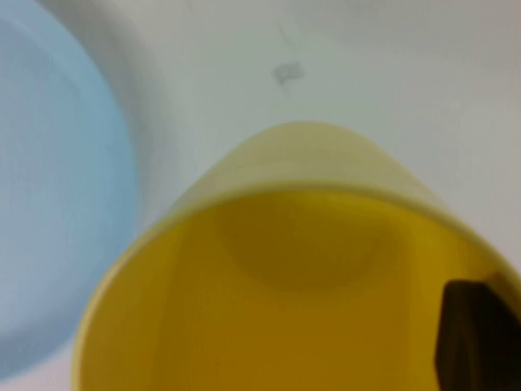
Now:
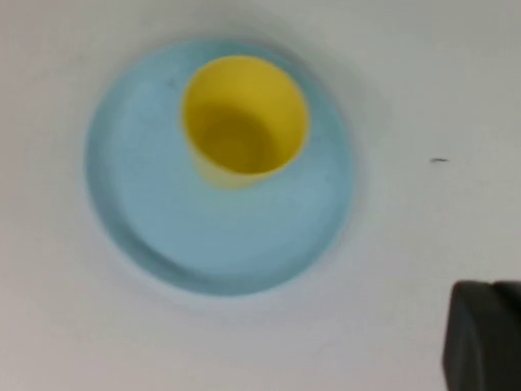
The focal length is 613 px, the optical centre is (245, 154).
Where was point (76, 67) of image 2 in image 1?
out of view
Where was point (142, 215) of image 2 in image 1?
out of view
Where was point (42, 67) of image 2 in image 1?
out of view
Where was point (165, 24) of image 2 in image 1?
out of view
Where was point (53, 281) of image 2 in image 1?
out of view
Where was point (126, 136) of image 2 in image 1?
out of view
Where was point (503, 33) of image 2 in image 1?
out of view
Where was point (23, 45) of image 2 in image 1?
out of view
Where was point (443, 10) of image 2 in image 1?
out of view
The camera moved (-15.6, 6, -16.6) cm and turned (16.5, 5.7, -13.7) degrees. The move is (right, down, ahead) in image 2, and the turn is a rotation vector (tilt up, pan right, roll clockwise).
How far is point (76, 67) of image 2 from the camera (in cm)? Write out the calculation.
Match in image 1: out of view, so can't triangulate
Depth by eye ≈ 44.9 cm
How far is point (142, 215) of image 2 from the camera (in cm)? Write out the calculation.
Match in image 1: out of view, so can't triangulate
Depth by eye ≈ 43.1 cm
